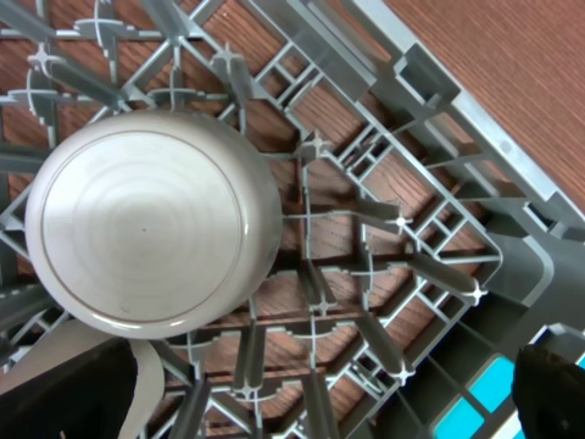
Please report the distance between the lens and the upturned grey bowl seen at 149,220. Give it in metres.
0.171 metres

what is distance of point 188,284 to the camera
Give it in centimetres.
17.4 centimetres

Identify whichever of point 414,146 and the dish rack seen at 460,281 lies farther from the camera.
point 414,146

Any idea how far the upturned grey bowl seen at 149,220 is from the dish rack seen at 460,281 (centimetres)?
14.9 centimetres

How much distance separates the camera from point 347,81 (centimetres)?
22.7 centimetres

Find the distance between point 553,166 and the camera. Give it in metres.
0.279 metres

